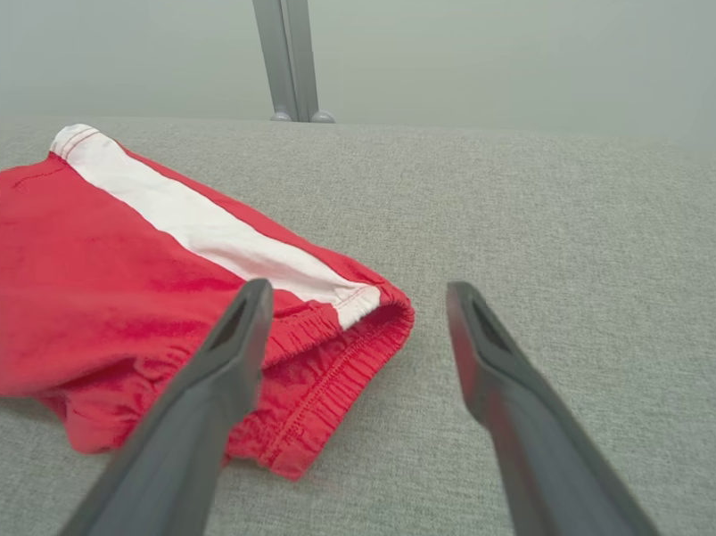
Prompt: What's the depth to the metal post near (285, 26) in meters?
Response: Roughly 0.627 m

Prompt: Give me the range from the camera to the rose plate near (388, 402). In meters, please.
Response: Can't see any rose plate

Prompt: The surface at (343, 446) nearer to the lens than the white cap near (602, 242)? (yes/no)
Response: Not visible

